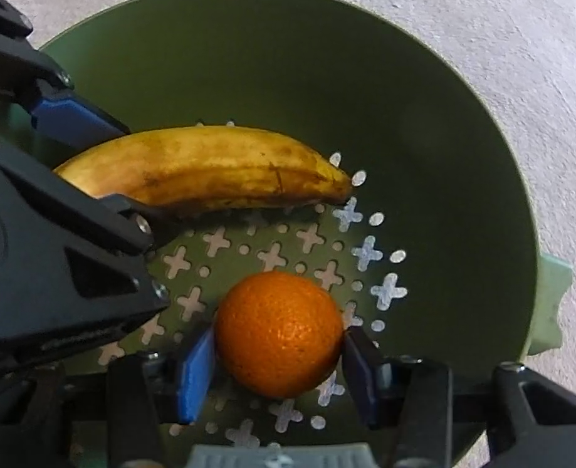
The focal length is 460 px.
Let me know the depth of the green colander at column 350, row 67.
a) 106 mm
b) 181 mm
b)
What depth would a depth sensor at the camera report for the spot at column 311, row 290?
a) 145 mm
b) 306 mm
a)
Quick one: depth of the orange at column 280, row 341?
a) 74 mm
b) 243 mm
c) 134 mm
c)
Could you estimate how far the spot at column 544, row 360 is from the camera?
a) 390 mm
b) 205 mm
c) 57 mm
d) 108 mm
b)
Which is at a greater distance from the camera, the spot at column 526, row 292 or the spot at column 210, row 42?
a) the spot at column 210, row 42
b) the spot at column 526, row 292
a)
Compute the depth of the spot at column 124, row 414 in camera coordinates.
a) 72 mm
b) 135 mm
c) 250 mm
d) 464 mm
a)
